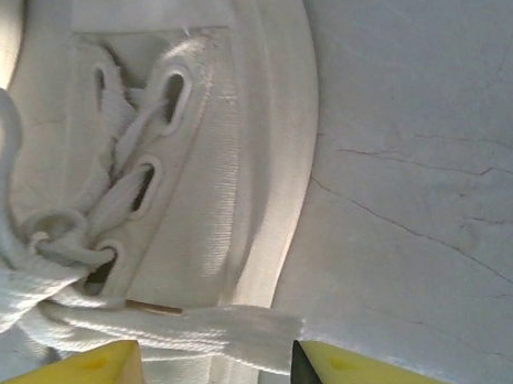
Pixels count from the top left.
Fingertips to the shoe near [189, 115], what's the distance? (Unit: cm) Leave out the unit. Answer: 8.3
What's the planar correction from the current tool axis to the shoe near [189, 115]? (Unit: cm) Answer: 0.9 left, 3.4 up
